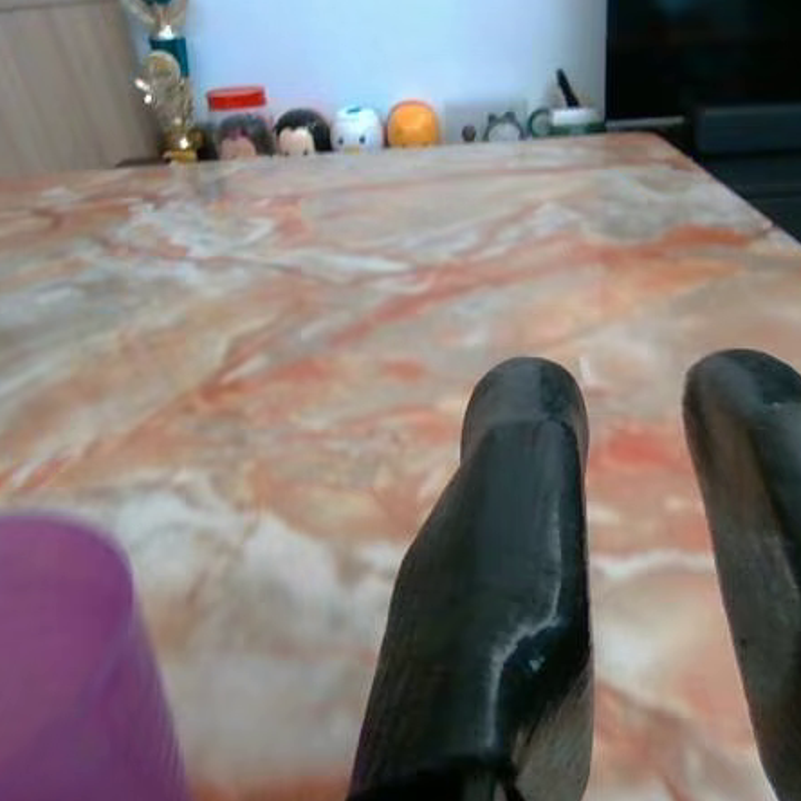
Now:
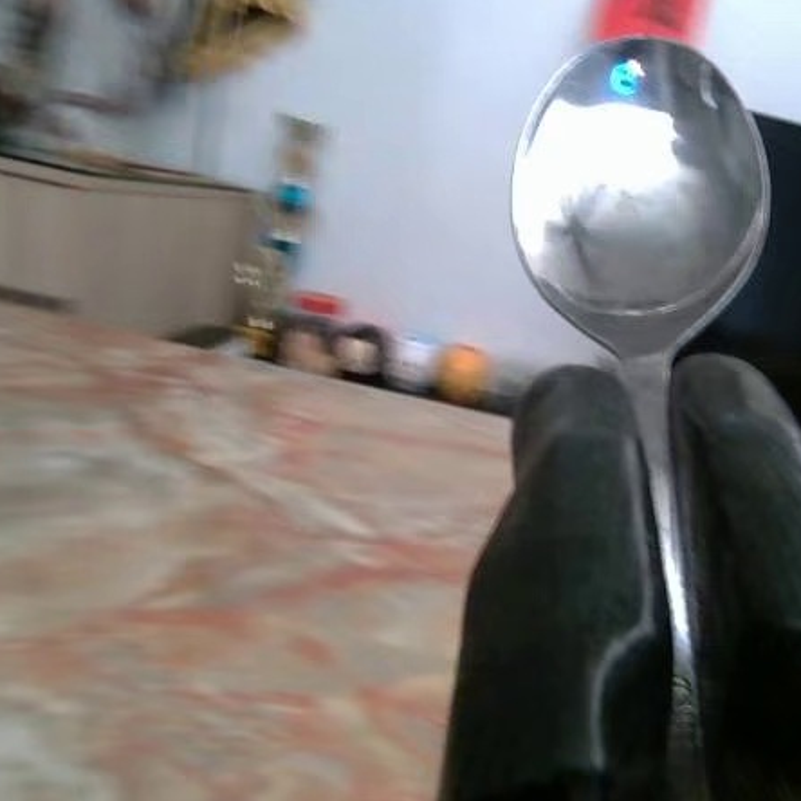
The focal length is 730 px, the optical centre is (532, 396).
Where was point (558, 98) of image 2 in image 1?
out of view
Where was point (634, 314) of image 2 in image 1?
moved
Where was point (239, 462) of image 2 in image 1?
[239, 246]
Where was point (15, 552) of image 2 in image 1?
[61, 375]
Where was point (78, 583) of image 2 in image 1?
[140, 381]
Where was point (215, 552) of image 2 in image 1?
[261, 322]
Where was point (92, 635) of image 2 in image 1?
[182, 416]
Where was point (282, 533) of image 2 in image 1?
[318, 289]
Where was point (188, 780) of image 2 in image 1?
[345, 494]
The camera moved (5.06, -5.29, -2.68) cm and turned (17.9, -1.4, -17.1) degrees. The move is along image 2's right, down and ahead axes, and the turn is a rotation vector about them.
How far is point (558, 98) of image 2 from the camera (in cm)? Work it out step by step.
Same point in image 1: out of view, so can't triangulate
Estimated depth ~ 12.2 cm
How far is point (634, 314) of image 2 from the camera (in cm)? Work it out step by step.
Same point in image 1: it moved, so can't triangulate
Estimated depth ~ 11.7 cm
